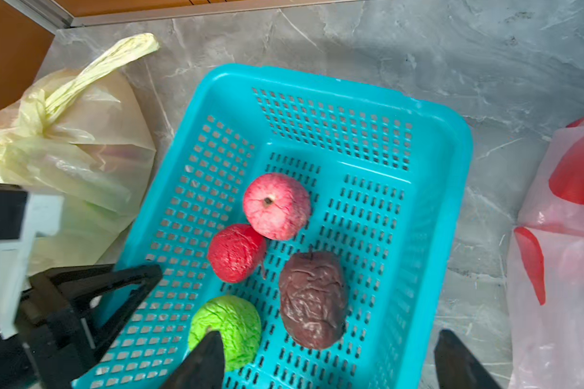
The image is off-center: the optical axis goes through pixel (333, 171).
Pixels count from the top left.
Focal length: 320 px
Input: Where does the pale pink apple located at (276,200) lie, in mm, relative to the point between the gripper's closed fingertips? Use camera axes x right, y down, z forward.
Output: (-54, -20, 226)
